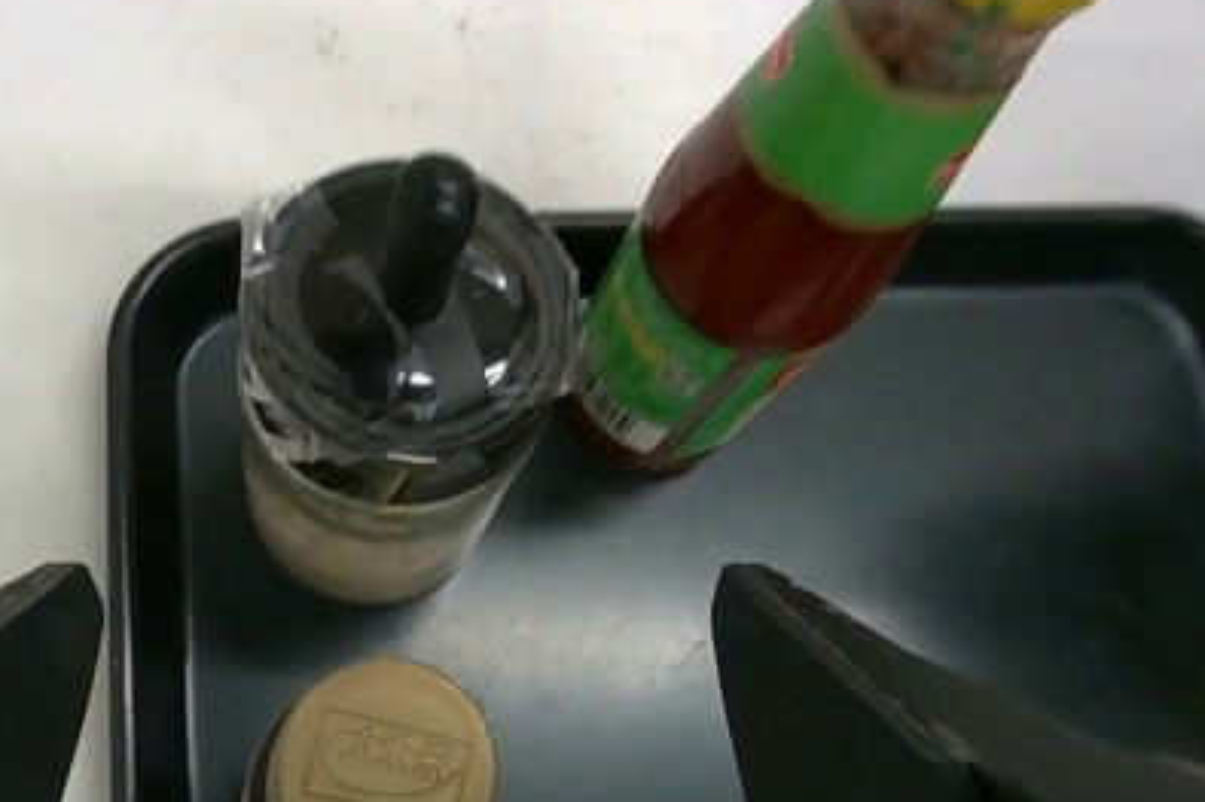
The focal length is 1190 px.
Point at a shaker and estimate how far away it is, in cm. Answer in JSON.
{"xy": [404, 294], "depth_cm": 20.2}
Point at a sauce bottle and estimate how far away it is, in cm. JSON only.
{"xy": [782, 214], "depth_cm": 21.6}
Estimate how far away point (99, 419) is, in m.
0.313
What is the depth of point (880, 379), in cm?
34.8
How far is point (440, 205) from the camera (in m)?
0.177
